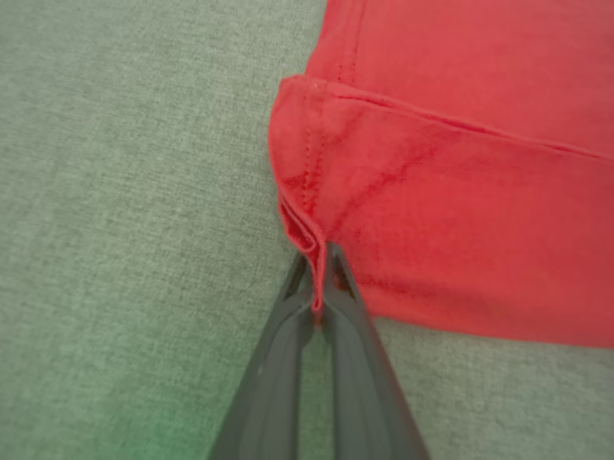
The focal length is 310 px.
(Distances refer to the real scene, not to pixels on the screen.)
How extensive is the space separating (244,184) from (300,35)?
7.3cm

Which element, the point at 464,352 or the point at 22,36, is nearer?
the point at 464,352

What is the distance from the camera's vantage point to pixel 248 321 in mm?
92

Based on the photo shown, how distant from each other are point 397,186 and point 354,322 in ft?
0.18

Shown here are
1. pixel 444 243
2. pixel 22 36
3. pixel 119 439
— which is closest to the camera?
pixel 119 439

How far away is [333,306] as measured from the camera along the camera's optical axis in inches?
3.10

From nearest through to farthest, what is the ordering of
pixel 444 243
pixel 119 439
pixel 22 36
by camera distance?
pixel 119 439 → pixel 444 243 → pixel 22 36

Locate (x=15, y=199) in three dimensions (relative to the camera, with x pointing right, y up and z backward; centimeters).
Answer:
(-9.5, 1.0, -10.0)

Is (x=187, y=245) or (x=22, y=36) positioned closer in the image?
(x=187, y=245)

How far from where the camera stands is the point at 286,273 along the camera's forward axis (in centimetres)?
9.5

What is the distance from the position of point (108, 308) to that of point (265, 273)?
0.156ft

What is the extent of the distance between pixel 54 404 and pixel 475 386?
4.82 inches

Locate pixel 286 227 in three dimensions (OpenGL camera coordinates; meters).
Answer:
(-0.006, 0.001, -0.098)

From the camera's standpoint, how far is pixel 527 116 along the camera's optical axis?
0.12m

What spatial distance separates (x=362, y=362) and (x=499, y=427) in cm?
6.0

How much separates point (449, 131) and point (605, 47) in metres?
0.10

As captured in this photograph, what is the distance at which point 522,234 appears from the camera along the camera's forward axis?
0.346ft

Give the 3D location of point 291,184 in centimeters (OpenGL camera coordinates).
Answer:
(-0.5, 1.5, -10.5)

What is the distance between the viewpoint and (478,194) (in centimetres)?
11.0

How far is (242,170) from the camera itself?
0.11m

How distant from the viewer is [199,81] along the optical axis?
0.12 metres

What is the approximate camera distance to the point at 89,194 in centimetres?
10.1
